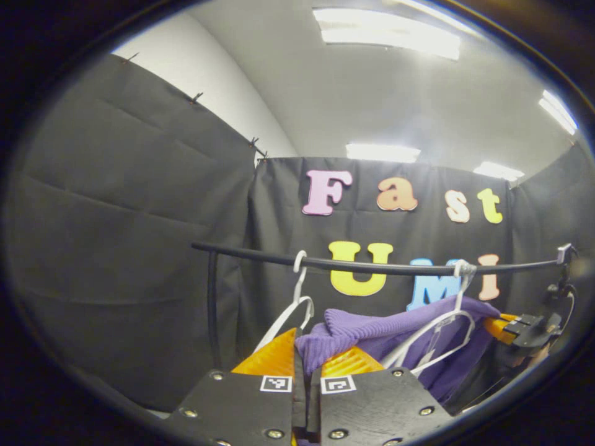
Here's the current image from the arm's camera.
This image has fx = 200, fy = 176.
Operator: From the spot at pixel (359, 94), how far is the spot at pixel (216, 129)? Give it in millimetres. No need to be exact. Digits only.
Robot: 1799
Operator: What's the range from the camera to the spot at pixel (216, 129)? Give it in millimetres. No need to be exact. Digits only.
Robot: 1027
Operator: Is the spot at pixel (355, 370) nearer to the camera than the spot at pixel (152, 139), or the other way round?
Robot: spot at pixel (355, 370)
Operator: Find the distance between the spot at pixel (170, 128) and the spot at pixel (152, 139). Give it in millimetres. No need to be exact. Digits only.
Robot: 135
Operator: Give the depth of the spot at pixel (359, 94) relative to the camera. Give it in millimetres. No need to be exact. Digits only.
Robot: 1786
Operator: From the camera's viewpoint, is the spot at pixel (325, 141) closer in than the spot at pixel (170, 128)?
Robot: no
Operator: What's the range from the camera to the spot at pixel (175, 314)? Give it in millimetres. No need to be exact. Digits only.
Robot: 653
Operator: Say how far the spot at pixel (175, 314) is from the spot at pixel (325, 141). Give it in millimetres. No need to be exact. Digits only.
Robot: 3058
